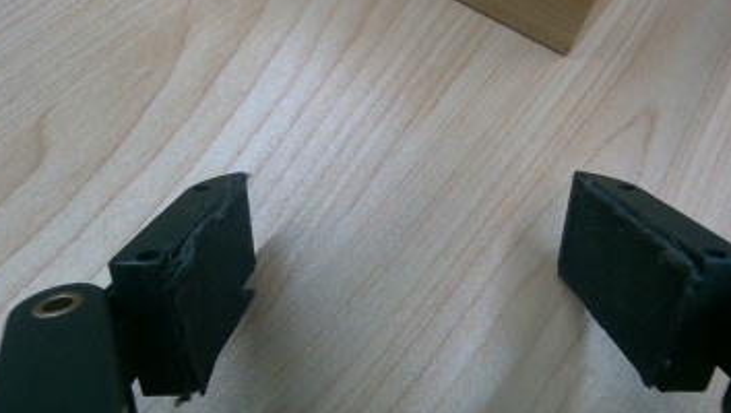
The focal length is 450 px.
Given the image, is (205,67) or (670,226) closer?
(670,226)

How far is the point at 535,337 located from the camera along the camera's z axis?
0.094 m

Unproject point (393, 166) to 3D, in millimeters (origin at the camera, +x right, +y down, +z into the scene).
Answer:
(7, -10, 114)

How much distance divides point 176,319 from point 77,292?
0.015 meters

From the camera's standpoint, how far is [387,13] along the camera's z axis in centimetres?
13.8

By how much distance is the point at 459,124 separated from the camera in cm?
11.9

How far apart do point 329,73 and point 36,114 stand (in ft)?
0.263

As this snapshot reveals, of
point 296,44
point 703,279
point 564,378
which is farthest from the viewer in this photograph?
point 296,44

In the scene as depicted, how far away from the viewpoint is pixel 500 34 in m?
0.134

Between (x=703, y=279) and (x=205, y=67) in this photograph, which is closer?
(x=703, y=279)

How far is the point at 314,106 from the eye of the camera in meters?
0.122

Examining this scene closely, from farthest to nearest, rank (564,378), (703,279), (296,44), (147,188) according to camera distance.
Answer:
(296,44) > (147,188) > (564,378) > (703,279)

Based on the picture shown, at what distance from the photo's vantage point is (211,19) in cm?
13.8

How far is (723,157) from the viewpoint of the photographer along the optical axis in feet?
0.371

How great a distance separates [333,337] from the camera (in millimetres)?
95

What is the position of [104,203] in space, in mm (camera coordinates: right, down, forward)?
(-64, -1, 110)

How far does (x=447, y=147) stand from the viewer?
4.57 inches

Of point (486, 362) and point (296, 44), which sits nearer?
point (486, 362)

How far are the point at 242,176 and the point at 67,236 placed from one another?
50 mm

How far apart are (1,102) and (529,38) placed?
151mm

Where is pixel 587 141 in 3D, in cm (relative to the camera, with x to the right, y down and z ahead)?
(5.8, -1.7, 11.6)

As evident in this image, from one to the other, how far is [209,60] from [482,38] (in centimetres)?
8.0

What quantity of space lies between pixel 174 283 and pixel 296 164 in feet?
0.179
